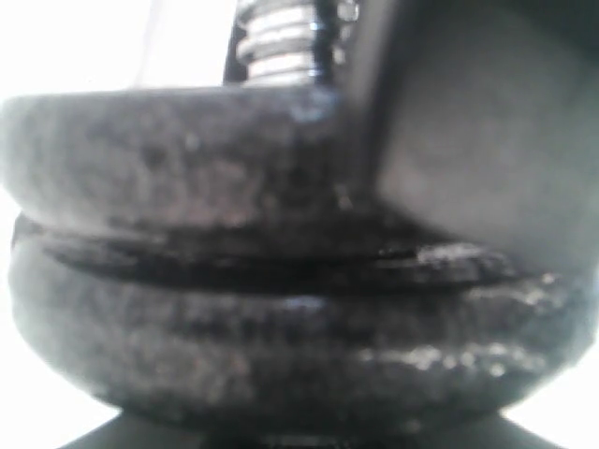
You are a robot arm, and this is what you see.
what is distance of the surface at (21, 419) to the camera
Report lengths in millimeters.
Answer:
156 mm
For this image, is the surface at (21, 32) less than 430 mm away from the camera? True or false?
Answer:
True
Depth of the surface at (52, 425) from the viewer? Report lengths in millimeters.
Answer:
159 mm
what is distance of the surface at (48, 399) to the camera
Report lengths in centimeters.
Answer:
15.9 cm
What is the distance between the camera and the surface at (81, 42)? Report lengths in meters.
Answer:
0.178 m
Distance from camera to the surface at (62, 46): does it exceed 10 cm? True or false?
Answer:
True
